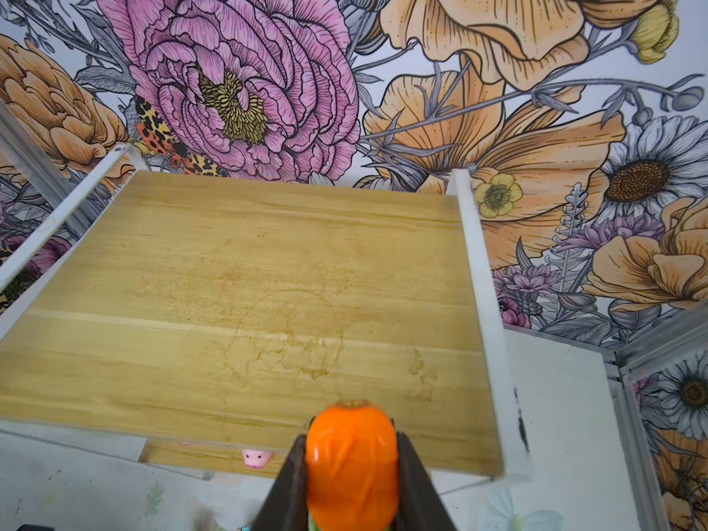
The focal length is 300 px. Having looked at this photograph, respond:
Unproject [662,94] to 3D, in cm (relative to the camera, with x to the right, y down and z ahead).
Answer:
(28.9, -15.0, 28.9)

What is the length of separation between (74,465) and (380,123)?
0.621m

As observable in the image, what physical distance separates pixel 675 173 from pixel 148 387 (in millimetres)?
517

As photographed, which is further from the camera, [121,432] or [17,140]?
[17,140]

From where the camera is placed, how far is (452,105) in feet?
1.135

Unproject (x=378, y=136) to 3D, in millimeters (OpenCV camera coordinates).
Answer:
(31, -155, 395)

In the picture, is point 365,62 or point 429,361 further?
point 365,62

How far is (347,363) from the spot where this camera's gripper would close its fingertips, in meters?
0.080

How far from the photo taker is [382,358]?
0.174 meters

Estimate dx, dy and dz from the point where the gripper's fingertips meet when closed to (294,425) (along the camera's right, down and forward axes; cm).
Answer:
(-3.0, 2.3, 6.0)

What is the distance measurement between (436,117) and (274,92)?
0.207 metres

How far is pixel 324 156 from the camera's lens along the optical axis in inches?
17.29

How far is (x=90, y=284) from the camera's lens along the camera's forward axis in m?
0.200

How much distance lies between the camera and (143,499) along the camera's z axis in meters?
0.395

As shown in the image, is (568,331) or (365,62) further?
(568,331)

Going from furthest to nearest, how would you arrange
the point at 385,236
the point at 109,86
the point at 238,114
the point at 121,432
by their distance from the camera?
the point at 109,86, the point at 238,114, the point at 385,236, the point at 121,432

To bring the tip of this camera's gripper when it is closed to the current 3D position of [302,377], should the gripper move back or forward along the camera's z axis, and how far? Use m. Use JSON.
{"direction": "forward", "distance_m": 0.075}

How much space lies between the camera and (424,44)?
314 millimetres

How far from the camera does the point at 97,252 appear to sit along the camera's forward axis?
0.711 ft

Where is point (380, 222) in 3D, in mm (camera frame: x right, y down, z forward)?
(21, -31, 242)

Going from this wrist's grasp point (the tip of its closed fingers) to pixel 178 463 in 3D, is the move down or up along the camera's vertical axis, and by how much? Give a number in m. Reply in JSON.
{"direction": "down", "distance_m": 0.130}

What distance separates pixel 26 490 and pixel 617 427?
2.919 feet

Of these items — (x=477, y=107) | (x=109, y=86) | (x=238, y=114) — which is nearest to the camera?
(x=477, y=107)

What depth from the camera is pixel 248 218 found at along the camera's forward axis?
242mm

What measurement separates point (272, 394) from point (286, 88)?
355 mm

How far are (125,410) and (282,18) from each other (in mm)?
371

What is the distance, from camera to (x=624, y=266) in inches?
16.91
